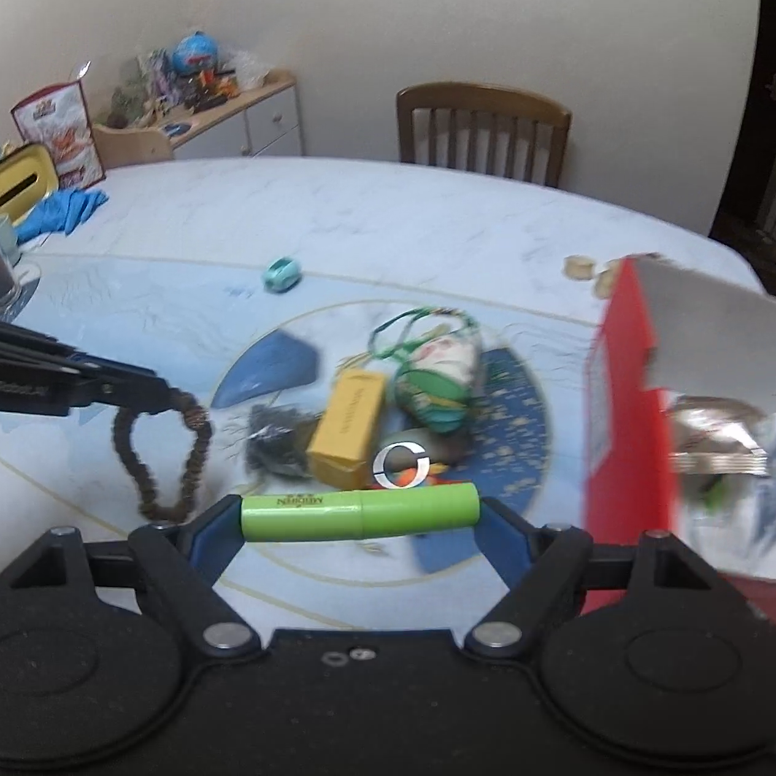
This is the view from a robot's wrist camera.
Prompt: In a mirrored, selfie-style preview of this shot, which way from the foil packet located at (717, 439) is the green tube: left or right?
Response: right

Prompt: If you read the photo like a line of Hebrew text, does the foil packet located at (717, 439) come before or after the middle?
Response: before

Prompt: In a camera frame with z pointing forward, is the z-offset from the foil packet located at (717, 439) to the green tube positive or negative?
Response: negative

